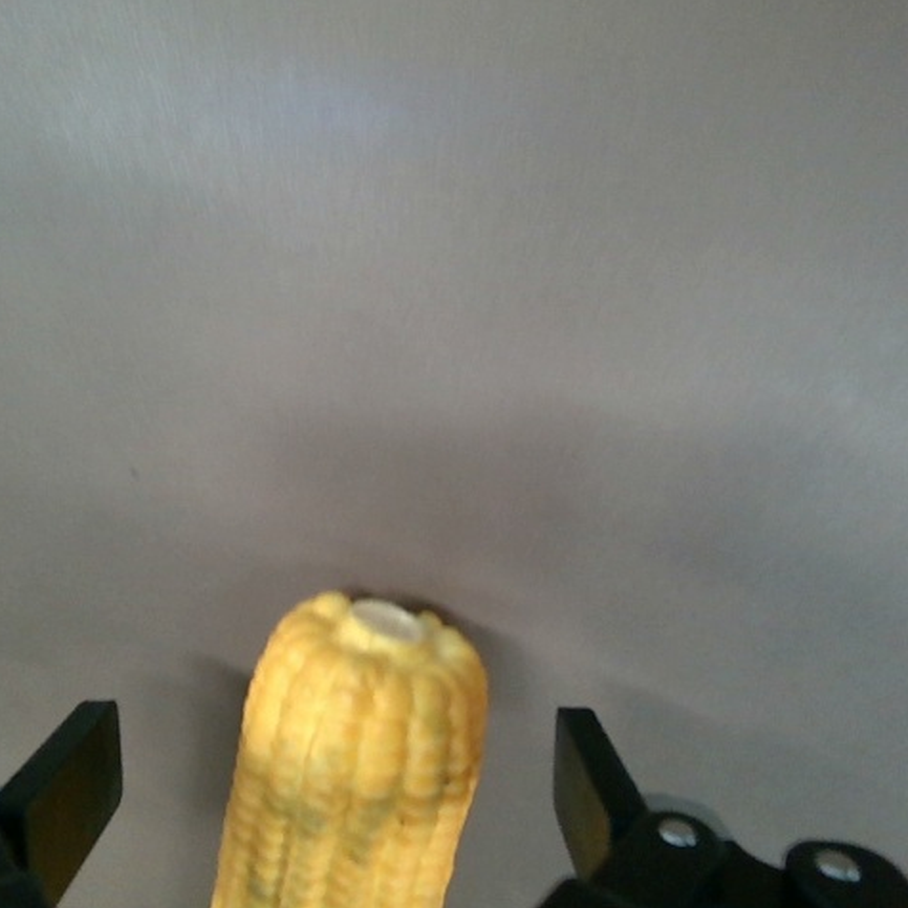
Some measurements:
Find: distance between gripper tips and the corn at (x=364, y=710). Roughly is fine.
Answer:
3 cm
